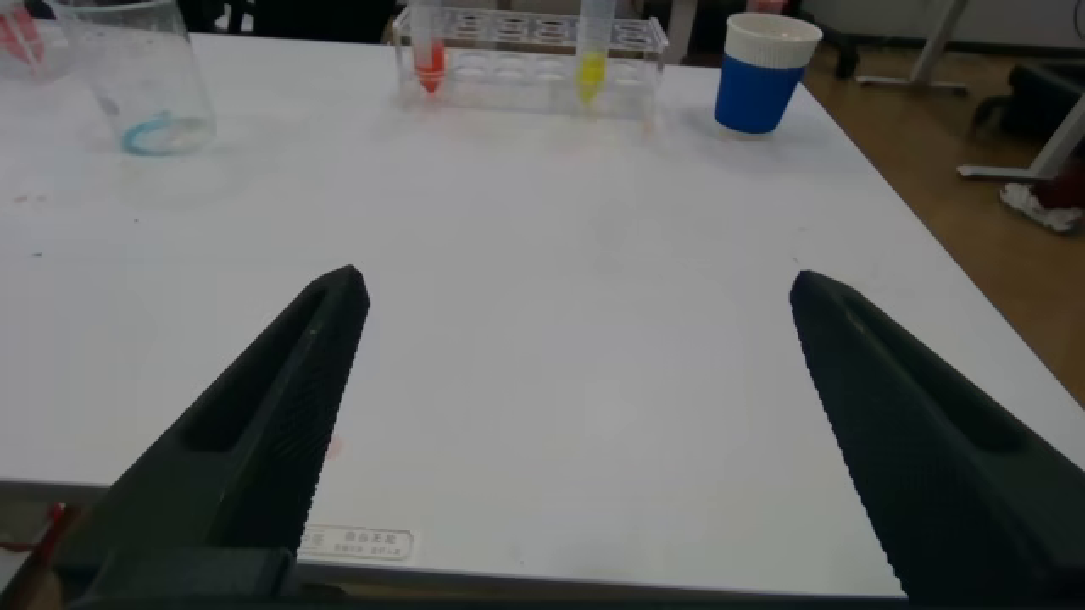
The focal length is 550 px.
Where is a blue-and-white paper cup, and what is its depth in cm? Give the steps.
Position in the image: (773, 41)
Edges: (723, 68), (800, 79)
Span in the image = √((800 − 723)² + (79 − 68)²) = 78 px
Actual span ≈ 6.4 cm
Distance = focal length × actual span ÷ span in the image = 550 × 6.4 ÷ 78 = 45.1 cm
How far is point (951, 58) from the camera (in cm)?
305.8
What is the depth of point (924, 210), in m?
1.832
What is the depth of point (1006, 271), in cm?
160.9
